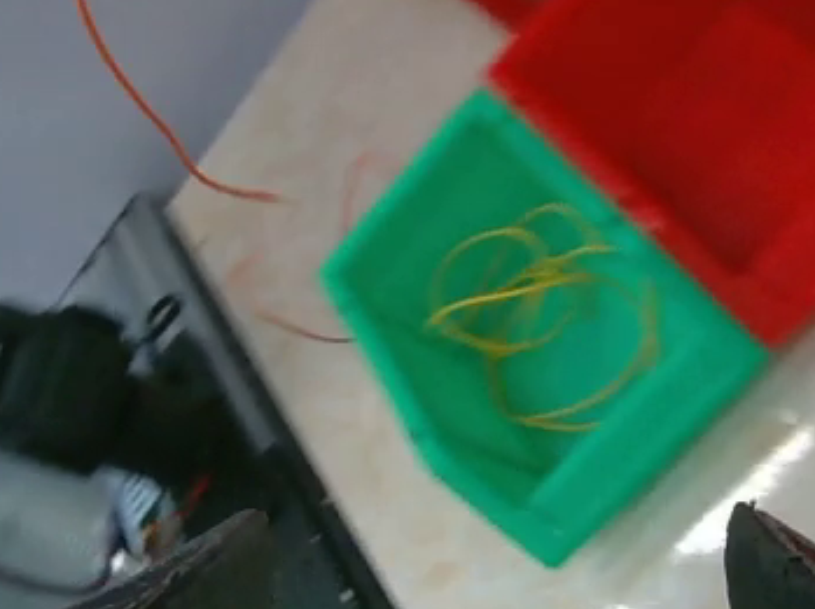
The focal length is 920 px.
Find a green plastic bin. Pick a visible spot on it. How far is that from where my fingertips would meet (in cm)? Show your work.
Where the fingertips would meet: pixel (502, 531), depth ≈ 14.9 cm
Green plastic bin: pixel (549, 486), depth ≈ 35.7 cm
Forward = object depth - fingertip depth = 35.7 - 14.9 = 20.8 cm
Right of the fingertips ≈ 1.3 cm
Down from the fingertips ≈ 1.1 cm
Straight-line distance = √(forward² + right² + down²) = √(20.8² + 1.3² + 1.1²) = 20.9 cm
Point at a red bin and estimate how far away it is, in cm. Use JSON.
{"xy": [741, 71], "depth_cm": 42.4}
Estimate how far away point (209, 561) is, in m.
0.12
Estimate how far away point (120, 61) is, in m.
0.71
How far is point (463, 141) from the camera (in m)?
0.42
